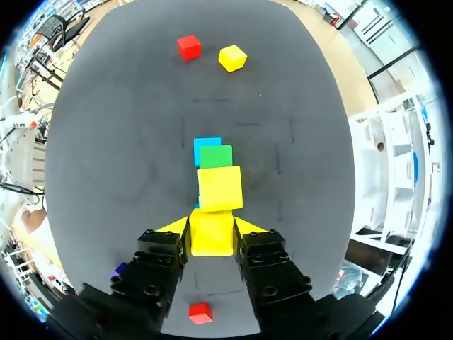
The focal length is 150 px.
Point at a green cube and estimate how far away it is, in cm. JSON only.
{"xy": [214, 156], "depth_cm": 13.4}
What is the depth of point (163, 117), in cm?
19.0
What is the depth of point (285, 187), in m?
0.201
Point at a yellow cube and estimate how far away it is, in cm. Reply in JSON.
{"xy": [231, 57], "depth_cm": 17.7}
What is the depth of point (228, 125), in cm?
19.9
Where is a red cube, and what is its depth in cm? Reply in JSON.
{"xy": [189, 46], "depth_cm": 17.3}
